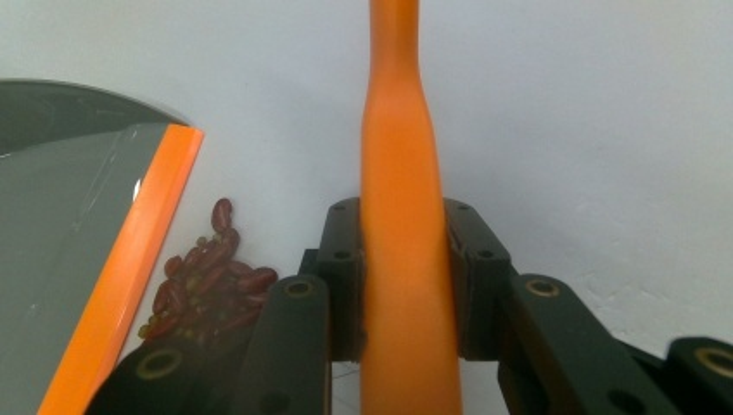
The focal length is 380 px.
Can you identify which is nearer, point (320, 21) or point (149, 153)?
point (149, 153)

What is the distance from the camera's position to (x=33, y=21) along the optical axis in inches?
9.21

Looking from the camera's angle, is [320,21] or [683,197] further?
[320,21]

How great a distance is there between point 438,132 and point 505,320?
13.2cm

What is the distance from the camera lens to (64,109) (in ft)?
0.664

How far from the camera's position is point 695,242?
161mm

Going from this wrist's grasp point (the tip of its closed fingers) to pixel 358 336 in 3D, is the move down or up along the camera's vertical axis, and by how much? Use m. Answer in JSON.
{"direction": "down", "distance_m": 0.019}

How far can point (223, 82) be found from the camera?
208mm

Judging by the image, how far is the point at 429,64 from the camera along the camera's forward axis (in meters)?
0.210

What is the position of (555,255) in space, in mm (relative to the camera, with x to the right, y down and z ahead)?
(82, 20, 160)

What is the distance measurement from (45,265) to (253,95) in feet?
0.406

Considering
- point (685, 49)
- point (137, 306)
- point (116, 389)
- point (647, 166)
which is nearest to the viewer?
point (116, 389)

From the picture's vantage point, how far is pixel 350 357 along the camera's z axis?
0.258 feet

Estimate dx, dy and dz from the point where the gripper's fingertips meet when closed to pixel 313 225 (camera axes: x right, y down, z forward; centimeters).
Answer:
(-3.2, 0.0, 5.6)

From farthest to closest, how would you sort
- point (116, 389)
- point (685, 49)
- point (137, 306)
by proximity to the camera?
point (685, 49) → point (137, 306) → point (116, 389)

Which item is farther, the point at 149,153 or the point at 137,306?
the point at 149,153

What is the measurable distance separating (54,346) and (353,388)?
0.121 m

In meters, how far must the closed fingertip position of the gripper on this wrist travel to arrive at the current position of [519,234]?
0.078

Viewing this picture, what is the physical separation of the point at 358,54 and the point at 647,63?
6.34 inches

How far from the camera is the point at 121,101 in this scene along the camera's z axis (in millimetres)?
204

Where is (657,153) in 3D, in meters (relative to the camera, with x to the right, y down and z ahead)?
(0.142, -0.027, 0.181)

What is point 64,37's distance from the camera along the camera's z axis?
0.747ft

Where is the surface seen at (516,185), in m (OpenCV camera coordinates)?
(0.070, -0.010, 0.175)

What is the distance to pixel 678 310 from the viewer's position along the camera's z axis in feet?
0.487

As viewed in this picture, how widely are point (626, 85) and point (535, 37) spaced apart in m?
0.056

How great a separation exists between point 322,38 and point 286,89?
4.3 cm

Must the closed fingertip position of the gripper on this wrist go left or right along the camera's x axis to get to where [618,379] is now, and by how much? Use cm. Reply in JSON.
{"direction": "right", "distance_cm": 2.4}
